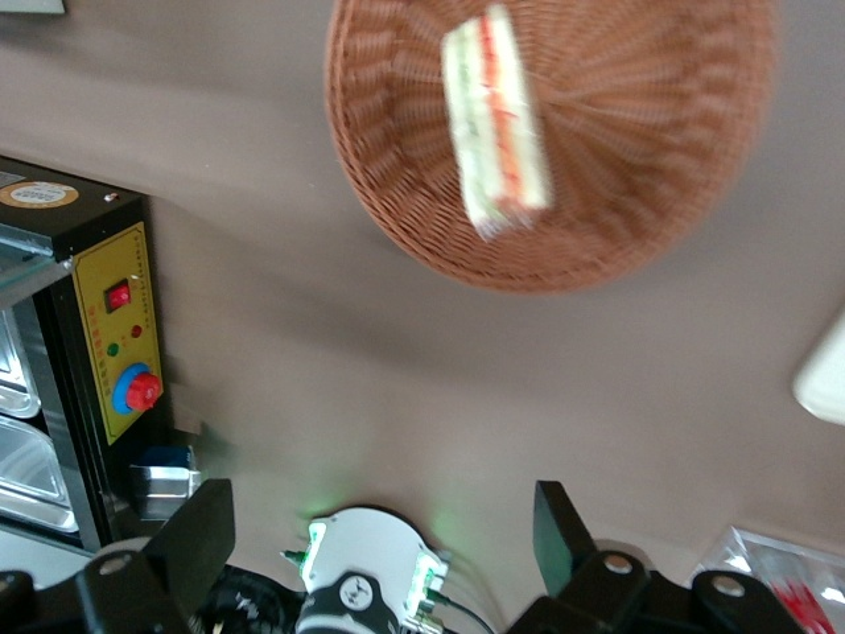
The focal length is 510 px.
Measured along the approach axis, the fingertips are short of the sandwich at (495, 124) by 19.2 cm.
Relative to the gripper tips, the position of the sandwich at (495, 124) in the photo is higher.
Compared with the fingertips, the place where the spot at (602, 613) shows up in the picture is lower.
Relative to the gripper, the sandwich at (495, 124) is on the right.
